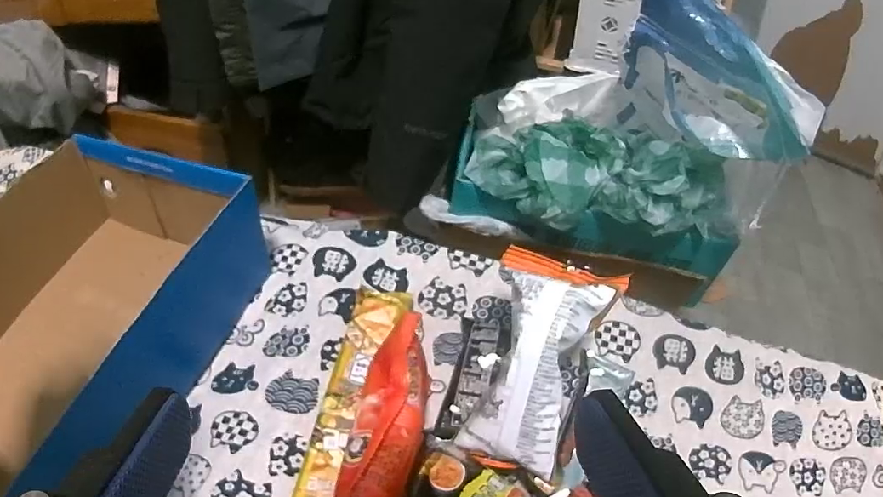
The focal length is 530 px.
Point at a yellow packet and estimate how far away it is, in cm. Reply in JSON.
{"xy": [375, 314], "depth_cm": 38.6}
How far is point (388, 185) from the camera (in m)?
0.578
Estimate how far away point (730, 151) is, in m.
0.407
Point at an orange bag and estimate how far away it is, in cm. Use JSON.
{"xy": [380, 459], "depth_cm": 27.0}
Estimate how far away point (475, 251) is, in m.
0.601
